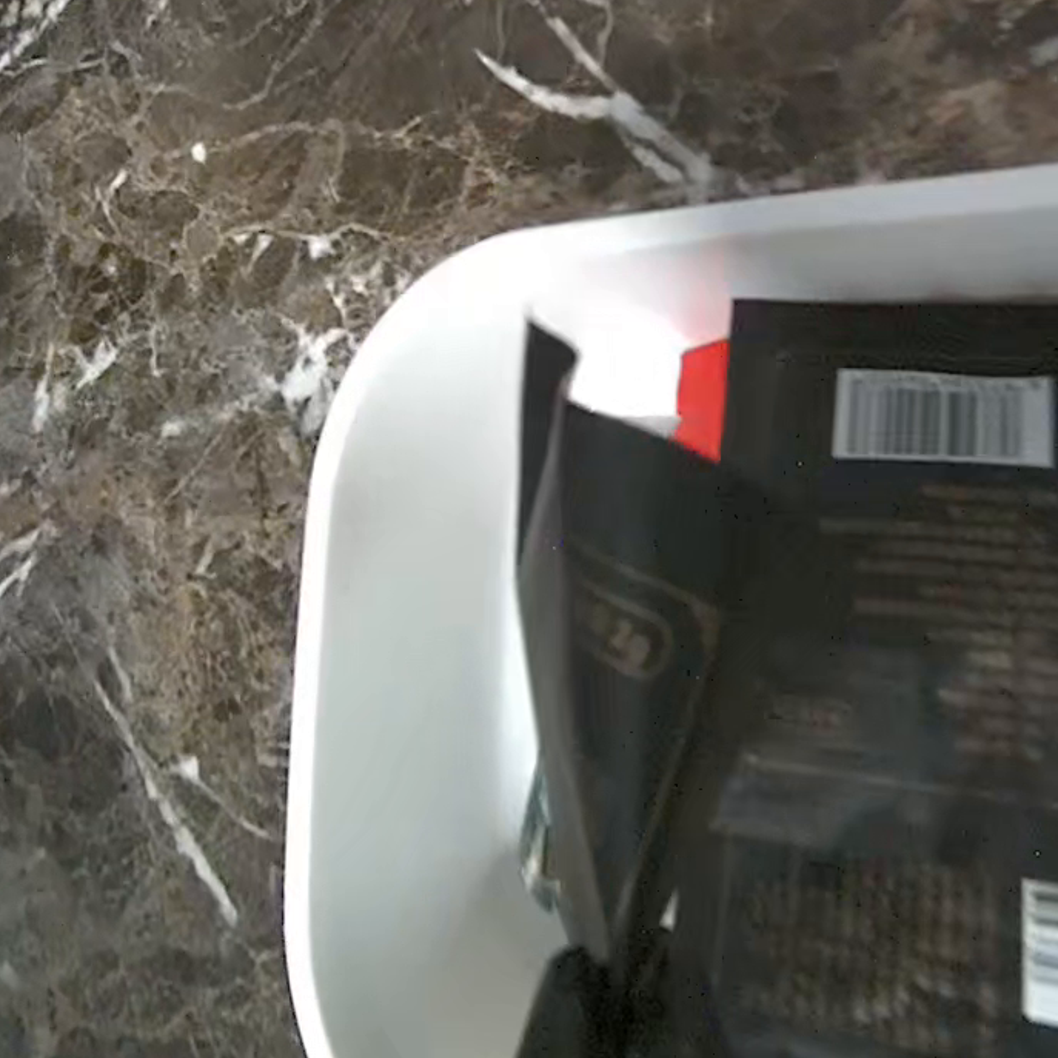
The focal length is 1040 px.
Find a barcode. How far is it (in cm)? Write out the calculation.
Location: (904, 416)
Edge pixels: (835, 413), (1052, 423)
Span in pixels = √((1052 − 835)² + (423 − 413)²) = 217 px
Real span ≈ 3.5 cm
Depth = focal length × real span / span in pixels = 1040 × 3.5 / 217 = 16.8 cm
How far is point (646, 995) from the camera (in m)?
0.080
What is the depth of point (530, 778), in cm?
24.3
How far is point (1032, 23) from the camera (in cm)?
21.3
